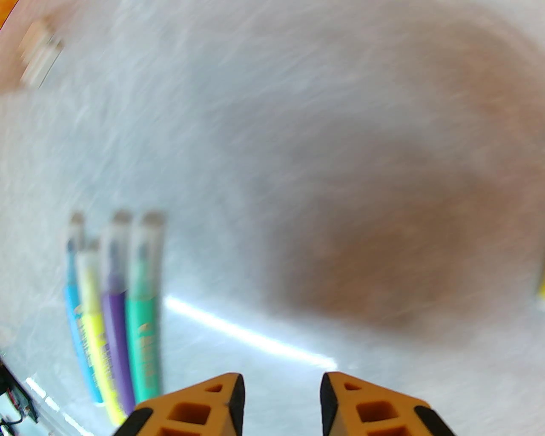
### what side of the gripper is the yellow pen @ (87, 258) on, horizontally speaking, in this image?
left

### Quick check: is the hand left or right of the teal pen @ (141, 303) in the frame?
right

